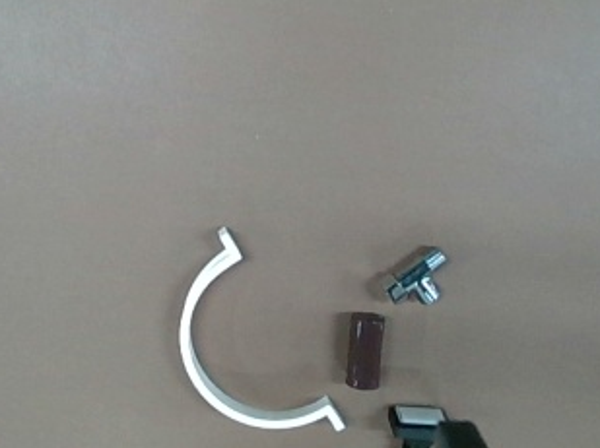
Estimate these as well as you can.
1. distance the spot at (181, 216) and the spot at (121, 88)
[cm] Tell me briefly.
The distance of the spot at (181, 216) from the spot at (121, 88) is about 12.0 cm.
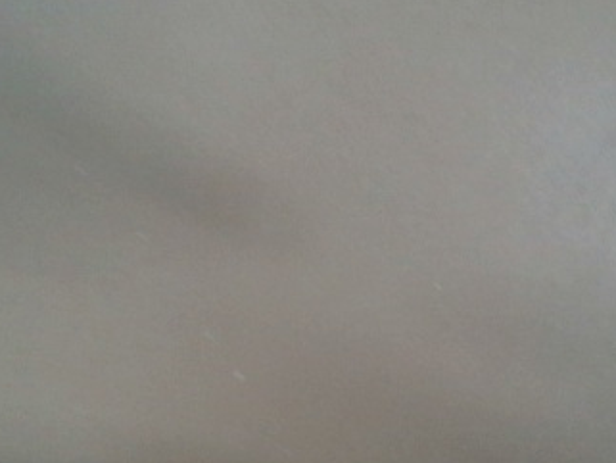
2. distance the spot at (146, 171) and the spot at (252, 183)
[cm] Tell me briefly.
The distance of the spot at (146, 171) from the spot at (252, 183) is about 5.1 cm.
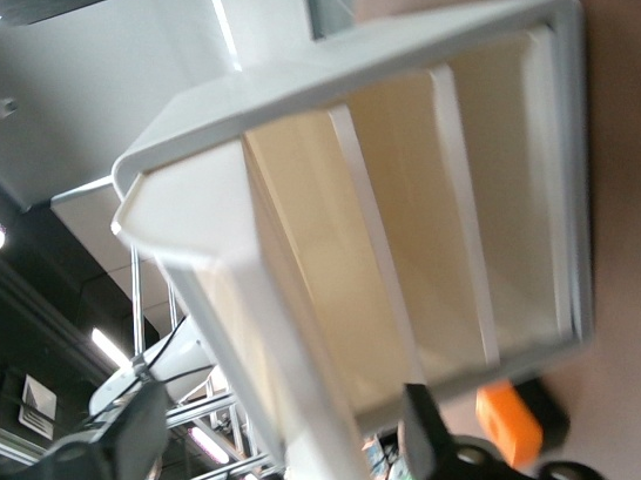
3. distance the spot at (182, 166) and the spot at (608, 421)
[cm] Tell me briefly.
The distance of the spot at (182, 166) from the spot at (608, 421) is about 41.6 cm.
